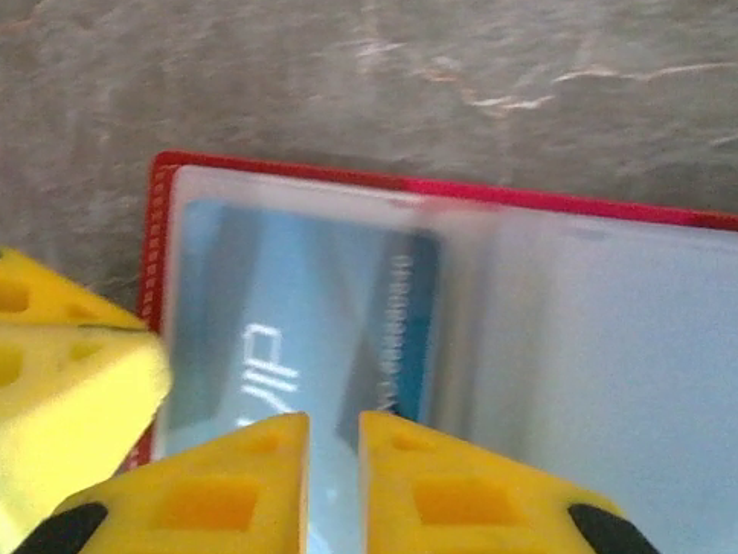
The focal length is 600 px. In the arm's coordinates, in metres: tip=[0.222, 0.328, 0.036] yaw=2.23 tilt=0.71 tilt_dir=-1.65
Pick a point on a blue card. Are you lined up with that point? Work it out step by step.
Blue card: pixel (305, 313)
Where the gripper would land if lowered vertically: (371, 419)
Gap right in the picture ≈ -0.014 m
Gap up in the picture ≈ 0.018 m
Picture right, in the arm's axes = (cos(yaw), sin(yaw)) = (cos(2.23), sin(2.23)) = (-0.612, 0.790)
Picture up, in the arm's axes = (-sin(yaw), cos(yaw)) = (-0.790, -0.612)
Move = gap right × picture right + gap up × picture up = -0.014 × (-0.612, 0.790) + 0.018 × (-0.790, -0.612) = (-0.006, -0.022) m
Target = tip + move = (0.222, 0.328) + (-0.006, -0.022) = (0.216, 0.306) m
Length of the move = √((-0.006)² + (-0.022)²) = 0.023 m
Lined up (within 0.02 m)? 0.023 ≥ 0.02, so no
